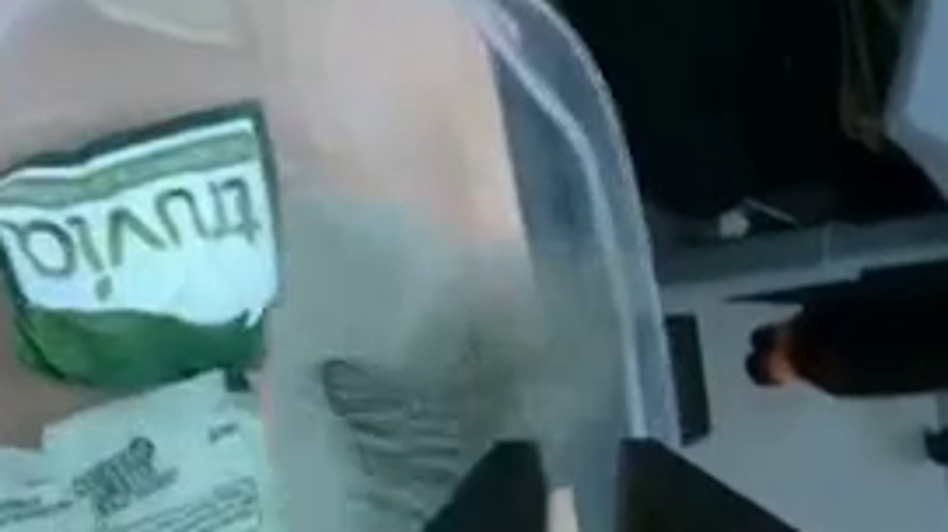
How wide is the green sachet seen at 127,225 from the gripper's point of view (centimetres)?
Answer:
approximately 4.2cm
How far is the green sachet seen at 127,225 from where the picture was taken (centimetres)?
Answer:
approximately 16.6cm
